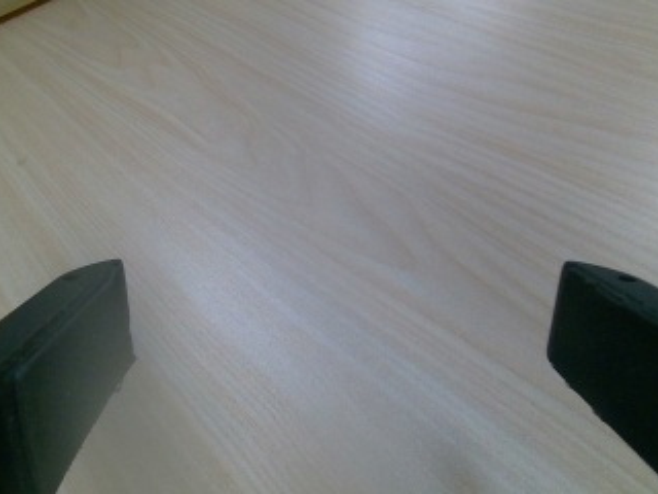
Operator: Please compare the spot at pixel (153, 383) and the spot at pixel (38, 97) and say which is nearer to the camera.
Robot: The spot at pixel (153, 383) is nearer the lens.
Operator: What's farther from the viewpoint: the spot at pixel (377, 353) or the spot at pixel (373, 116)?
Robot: Looks like the spot at pixel (373, 116).
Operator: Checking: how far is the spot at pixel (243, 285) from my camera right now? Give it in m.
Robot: It's about 0.186 m away.
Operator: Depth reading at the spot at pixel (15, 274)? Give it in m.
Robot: Roughly 0.195 m from the viewpoint.
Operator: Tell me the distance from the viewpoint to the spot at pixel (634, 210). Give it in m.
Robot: It's roughly 0.197 m from the lens.
